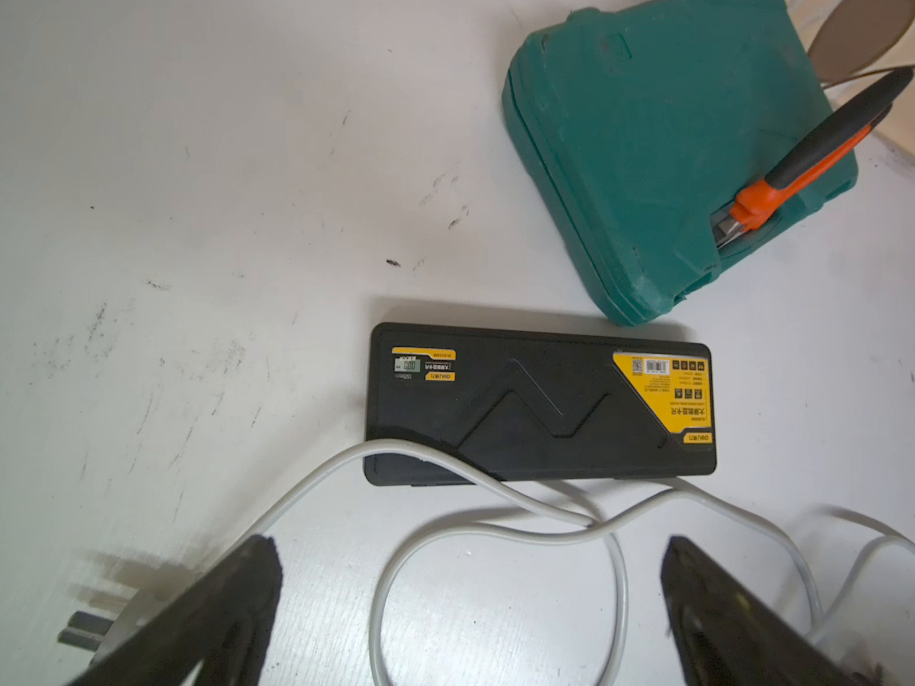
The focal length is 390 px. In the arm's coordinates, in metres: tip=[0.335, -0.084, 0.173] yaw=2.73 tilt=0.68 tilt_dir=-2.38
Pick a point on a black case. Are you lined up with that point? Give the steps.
Black case: pixel (531, 405)
Spot straight below the gripper: (400, 467)
Gap right in the image ≈ 0.080 m
Gap up in the image ≈ 0.031 m
Image right, in the arm's axes = (cos(yaw), sin(yaw)) = (cos(2.73), sin(2.73)) = (-0.916, 0.400)
Image up, in the arm's axes = (-sin(yaw), cos(yaw)) = (-0.400, -0.916)
Move = gap right × image right + gap up × image up = 0.080 × (-0.916, 0.400) + 0.031 × (-0.400, -0.916) = (-0.086, 0.004) m
Target = tip + move = (0.335, -0.084) + (-0.086, 0.004) = (0.249, -0.080) m
Length of the move = √((-0.086)² + 0.004²) = 0.086 m
Lined up (within 0.02 m)? 0.086 ≥ 0.02, so no
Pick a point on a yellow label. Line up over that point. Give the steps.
Yellow label: pixel (670, 381)
Spot straight below the gripper: (400, 467)
Gap right in the image ≈ 0.186 m
Gap up in the image ≈ 0.045 m
Image right, in the arm's axes = (cos(yaw), sin(yaw)) = (cos(2.73), sin(2.73)) = (-0.916, 0.400)
Image up, in the arm's axes = (-sin(yaw), cos(yaw)) = (-0.400, -0.916)
Move = gap right × image right + gap up × image up = 0.186 × (-0.916, 0.400) + 0.045 × (-0.400, -0.916) = (-0.188, 0.033) m
Target = tip + move = (0.335, -0.084) + (-0.188, 0.033) = (0.147, -0.051) m
Length of the move = √((-0.188)² + 0.033²) = 0.191 m
Already lined up (within 0.02 m)? 0.191 ≥ 0.02, so no
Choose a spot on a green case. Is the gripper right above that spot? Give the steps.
Green case: pixel (659, 100)
Spot straight below the gripper: (400, 467)
Gap right in the image ≈ 0.160 m
Gap up in the image ≈ 0.218 m
Image right, in the arm's axes = (cos(yaw), sin(yaw)) = (cos(2.73), sin(2.73)) = (-0.916, 0.400)
Image up, in the arm's axes = (-sin(yaw), cos(yaw)) = (-0.400, -0.916)
Move = gap right × image right + gap up × image up = 0.160 × (-0.916, 0.400) + 0.218 × (-0.400, -0.916) = (-0.234, -0.136) m
Target = tip + move = (0.335, -0.084) + (-0.234, -0.136) = (0.101, -0.220) m
Length of the move = √((-0.234)² + (-0.136)²) = 0.271 m
Lined up (within 0.02 m)? 0.271 ≥ 0.02, so no
